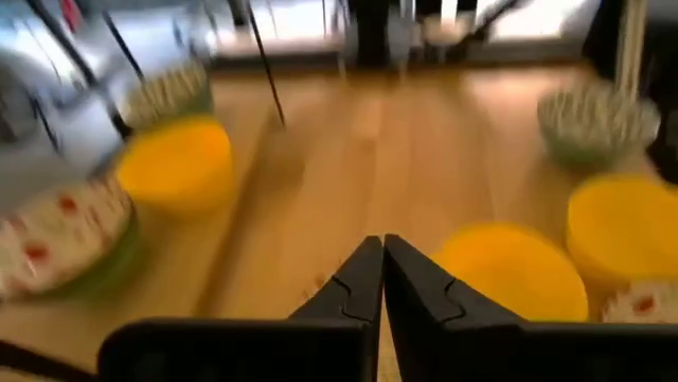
(1) Guess how far the wooden table at (350,169) is from the lens. In m, please.
Solution: roughly 0.461 metres
(2) Is the spot at (233,275) further back in the scene than the spot at (463,146)?
Solution: no
(3) Where along the depth axis is the spot at (165,70), counting from the camera, in m?
Solution: roughly 0.483 metres
(4) depth of the spot at (18,31)
In m, please.
Solution: roughly 3.077 metres
(5) Between the spot at (36,103) and the wooden table at (350,169), what's the distance, in m?
Solution: roughly 2.814 metres
(6) From where this photo was taken, how far away is the spot at (55,216), in m?
Solution: roughly 0.328 metres
(7) Along the viewing direction, how far away is the spot at (36,103), in m?
Solution: roughly 2.281 metres
